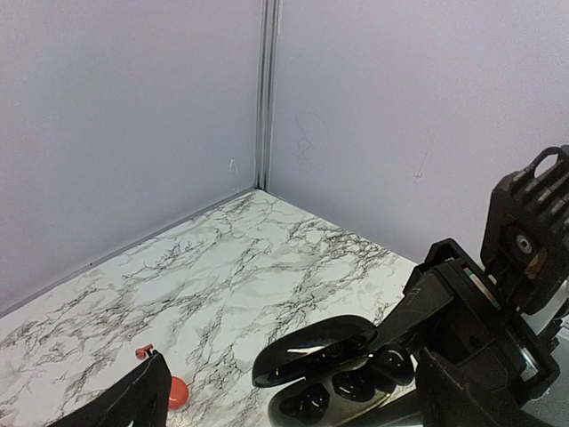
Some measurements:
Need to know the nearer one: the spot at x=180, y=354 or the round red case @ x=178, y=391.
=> The round red case @ x=178, y=391
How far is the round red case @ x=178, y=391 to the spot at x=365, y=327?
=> ~34.9 cm
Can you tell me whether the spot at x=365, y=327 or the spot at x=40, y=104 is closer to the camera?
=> The spot at x=365, y=327
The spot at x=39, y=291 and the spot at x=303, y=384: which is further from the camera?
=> The spot at x=39, y=291
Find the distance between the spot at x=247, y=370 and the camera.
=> ~39.9 cm
